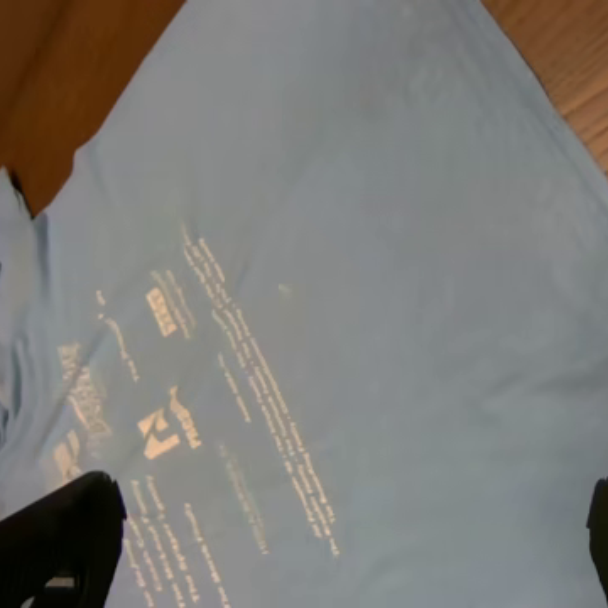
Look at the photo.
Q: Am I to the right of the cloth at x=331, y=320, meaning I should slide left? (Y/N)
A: Y
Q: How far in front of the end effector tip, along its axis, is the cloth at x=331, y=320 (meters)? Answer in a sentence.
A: The approach-axis offset between the TCP and the cloth at x=331, y=320 is 0.251m.
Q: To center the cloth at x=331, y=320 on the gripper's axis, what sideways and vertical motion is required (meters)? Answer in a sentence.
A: The sideways and vertical offset from the gripper's axis to the cloth at x=331, y=320 is 0.017m to the left and 0.089m down.
